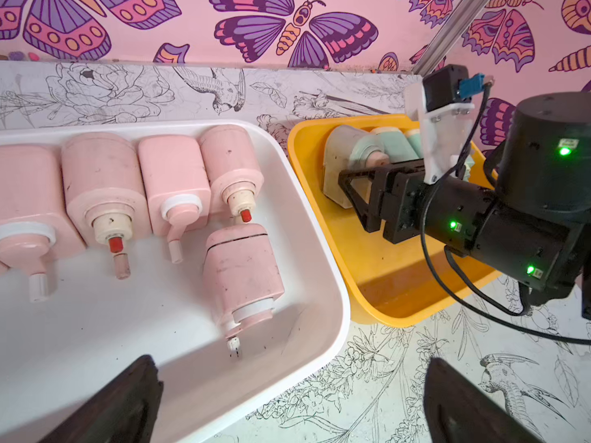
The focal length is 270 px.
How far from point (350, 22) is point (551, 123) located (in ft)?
1.489

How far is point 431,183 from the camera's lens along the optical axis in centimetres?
24.0

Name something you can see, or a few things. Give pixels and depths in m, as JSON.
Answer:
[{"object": "white tray", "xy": [41, 378], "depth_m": 0.207}, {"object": "scuffed pale pink sharpener", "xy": [243, 270], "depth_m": 0.220}]

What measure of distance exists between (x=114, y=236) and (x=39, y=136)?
0.318 ft

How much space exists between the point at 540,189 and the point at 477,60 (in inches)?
23.31

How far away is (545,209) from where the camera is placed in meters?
0.170

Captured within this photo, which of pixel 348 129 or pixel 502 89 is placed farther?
pixel 502 89

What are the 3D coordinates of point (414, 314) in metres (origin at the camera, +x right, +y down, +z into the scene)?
(0.114, 0.083, 0.264)

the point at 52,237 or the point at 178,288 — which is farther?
the point at 178,288

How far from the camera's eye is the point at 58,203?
0.651ft

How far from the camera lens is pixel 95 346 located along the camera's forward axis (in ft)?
0.745

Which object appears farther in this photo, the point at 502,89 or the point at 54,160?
the point at 502,89

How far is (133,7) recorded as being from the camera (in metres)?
0.343

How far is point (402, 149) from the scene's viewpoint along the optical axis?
13.93 inches

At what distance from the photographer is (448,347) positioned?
1.144 feet

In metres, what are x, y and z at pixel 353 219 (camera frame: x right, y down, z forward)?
(0.080, -0.003, 0.383)

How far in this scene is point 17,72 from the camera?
0.307 metres

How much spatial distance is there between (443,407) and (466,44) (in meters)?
0.756
